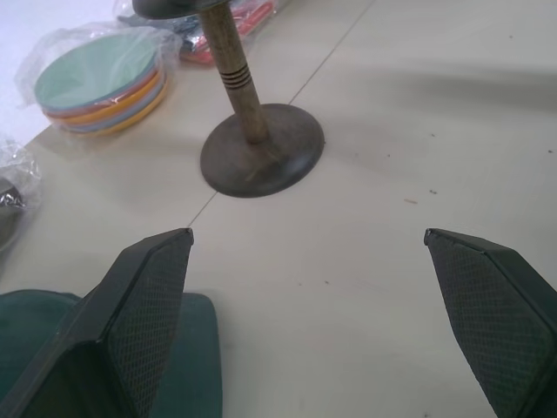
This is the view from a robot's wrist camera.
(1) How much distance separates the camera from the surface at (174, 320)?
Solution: 8.5 centimetres
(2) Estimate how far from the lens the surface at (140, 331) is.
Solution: 6.7 centimetres
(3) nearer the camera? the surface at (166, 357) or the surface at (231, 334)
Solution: The surface at (166, 357)
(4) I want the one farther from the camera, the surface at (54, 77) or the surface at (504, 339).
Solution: The surface at (54, 77)
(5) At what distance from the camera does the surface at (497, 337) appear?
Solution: 7.1 centimetres
